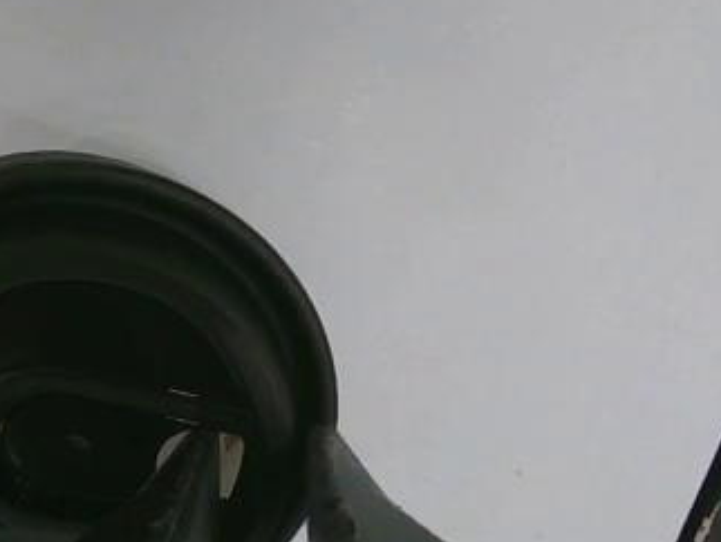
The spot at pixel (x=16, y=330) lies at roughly 5.4 inches from the camera.
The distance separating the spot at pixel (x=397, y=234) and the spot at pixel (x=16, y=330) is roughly 5.0 inches.
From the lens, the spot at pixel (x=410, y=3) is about 9.1 inches away.
